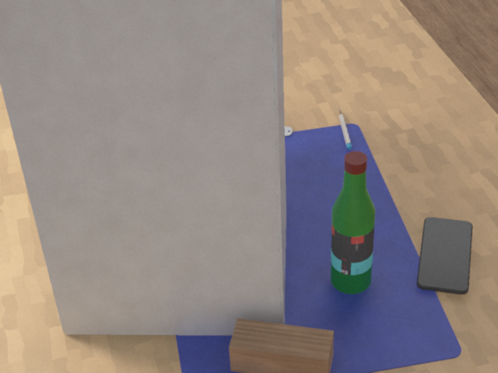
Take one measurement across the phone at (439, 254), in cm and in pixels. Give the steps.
Real size ≈ 7.3 cm
Edge pixels: (420, 252), (470, 258)
Size in pixels = √((470 − 420)² + (258 − 252)²) = 50 px
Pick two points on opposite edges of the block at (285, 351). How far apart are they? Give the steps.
Real size ≈ 13.5 cm
Edge pixels: (231, 344), (332, 357)
Size in pixels = √((332 − 231)² + (357 − 344)²) = 102 px
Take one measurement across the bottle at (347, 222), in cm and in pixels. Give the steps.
Real size ≈ 5.9 cm
Edge pixels: (331, 222), (374, 223)
Size in pixels = √((374 − 331)² + (223 − 222)²) = 43 px
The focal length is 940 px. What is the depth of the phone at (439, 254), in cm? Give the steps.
Depth = focal length × real size ÷ size in pixels = 940 × 7.3 ÷ 50 = 137.2 cm
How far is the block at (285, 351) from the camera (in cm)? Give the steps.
Depth = focal length × real size ÷ size in pixels = 940 × 13.5 ÷ 102 = 124.4 cm
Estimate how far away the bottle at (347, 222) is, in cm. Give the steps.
Depth = focal length × real size ÷ size in pixels = 940 × 5.9 ÷ 43 = 129.0 cm
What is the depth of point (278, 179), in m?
1.146
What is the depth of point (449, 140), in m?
1.654
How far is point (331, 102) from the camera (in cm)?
175.4
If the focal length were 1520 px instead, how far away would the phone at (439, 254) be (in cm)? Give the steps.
Depth = focal length × real size ÷ size in pixels = 1520 × 7.3 ÷ 50 = 221.9 cm
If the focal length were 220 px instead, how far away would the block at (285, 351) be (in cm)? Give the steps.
Depth = focal length × real size ÷ size in pixels = 220 × 13.5 ÷ 102 = 29.1 cm
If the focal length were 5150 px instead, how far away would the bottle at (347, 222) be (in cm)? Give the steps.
Depth = focal length × real size ÷ size in pixels = 5150 × 5.9 ÷ 43 = 706.6 cm
